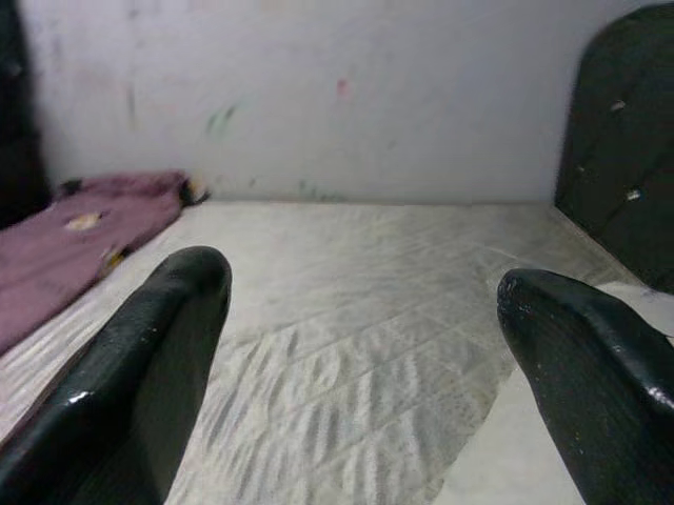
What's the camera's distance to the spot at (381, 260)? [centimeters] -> ~107.4 centimeters
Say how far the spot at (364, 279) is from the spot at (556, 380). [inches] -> ~35.8 inches
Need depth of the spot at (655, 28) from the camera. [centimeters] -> ~94.2 centimeters
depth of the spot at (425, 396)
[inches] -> ~25.4 inches
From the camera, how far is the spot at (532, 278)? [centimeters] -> ~8.9 centimeters
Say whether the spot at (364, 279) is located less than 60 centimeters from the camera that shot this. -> no
